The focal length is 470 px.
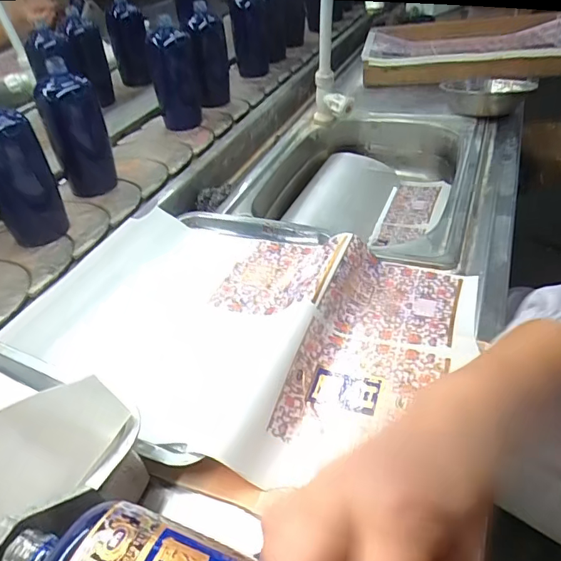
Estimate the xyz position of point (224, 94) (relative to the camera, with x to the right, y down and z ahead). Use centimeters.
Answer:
(-12.0, -39.8, 100.7)

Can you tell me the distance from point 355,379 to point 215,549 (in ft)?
0.769

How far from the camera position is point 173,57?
88.8cm

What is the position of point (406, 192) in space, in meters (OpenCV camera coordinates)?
(0.232, -0.162, 0.867)

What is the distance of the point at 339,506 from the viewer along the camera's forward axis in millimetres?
186

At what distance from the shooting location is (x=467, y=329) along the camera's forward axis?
1.554 feet

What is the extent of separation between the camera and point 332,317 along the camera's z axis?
0.495 m

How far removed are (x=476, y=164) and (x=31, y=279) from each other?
0.643 metres

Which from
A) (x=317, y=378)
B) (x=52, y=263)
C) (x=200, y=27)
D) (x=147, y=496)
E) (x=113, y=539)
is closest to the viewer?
(x=113, y=539)

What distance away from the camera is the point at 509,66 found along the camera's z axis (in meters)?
1.187

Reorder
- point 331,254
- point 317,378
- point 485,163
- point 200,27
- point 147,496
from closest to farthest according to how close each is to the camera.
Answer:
point 147,496 → point 317,378 → point 331,254 → point 485,163 → point 200,27

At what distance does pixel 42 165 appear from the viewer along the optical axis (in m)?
0.619

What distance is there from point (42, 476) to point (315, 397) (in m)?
0.229

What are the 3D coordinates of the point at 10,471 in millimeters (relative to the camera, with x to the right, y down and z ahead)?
(-156, 111, 272)

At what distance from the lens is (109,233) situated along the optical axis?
0.654m

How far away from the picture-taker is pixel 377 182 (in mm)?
987

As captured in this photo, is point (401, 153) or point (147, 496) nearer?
point (147, 496)

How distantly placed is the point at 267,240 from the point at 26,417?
0.396 m

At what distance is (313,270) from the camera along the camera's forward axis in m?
0.540

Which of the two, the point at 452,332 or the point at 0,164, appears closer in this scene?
the point at 452,332

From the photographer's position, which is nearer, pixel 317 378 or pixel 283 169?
pixel 317 378

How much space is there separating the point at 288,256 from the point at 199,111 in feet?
1.741

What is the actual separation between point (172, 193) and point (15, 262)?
237 millimetres
